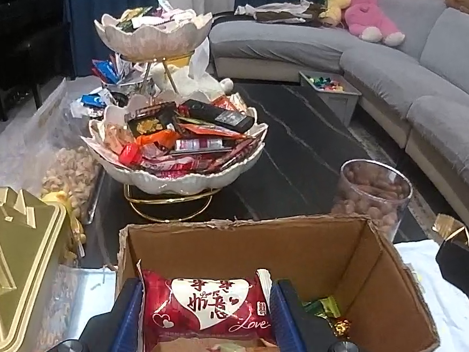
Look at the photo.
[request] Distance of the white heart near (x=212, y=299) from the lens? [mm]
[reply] The white heart near (x=212, y=299) sits about 110 millimetres away.
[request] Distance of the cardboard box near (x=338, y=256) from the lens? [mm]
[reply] The cardboard box near (x=338, y=256) sits about 323 millimetres away.
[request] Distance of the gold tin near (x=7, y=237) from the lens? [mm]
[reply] The gold tin near (x=7, y=237) sits about 273 millimetres away.
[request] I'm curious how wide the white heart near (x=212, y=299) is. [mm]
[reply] I'd estimate 21 millimetres.
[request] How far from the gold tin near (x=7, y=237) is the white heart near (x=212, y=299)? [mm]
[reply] roughly 253 millimetres
